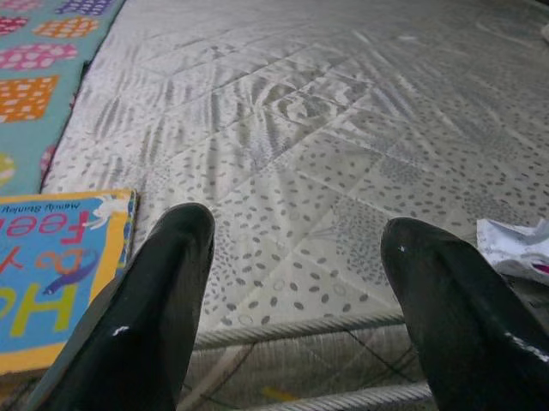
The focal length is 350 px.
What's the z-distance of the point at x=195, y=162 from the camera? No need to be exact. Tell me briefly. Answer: Looks like 0.41 metres.
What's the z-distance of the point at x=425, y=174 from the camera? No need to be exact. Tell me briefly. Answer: Looks like 0.41 metres.
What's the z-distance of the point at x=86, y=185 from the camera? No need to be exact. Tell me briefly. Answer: Looks like 0.38 metres.
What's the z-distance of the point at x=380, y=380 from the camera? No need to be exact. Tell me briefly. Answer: Looks like 0.28 metres.
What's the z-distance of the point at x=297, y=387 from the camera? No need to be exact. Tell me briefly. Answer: Looks like 0.27 metres.
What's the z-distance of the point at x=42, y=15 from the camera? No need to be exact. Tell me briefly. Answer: Looks like 0.78 metres.
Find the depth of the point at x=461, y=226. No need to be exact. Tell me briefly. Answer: Looks like 0.35 metres.
